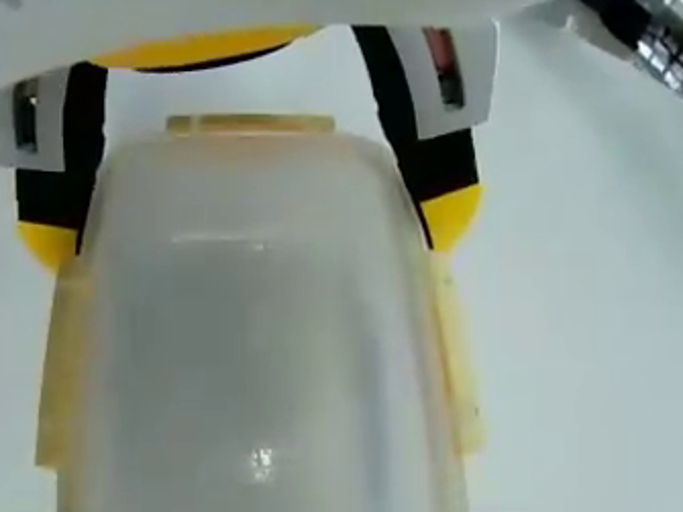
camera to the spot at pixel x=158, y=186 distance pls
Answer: 13.2 centimeters.
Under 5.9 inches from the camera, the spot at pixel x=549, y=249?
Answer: No.
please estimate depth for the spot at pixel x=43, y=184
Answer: 9.6 centimeters.
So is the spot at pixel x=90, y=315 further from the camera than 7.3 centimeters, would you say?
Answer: Yes.
